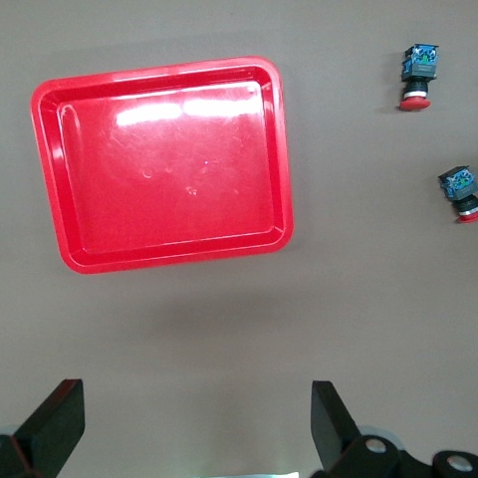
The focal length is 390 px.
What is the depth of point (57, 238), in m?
0.534
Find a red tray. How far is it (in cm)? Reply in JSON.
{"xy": [165, 161], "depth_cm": 54.7}
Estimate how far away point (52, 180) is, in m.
0.518
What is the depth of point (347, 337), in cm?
61.1
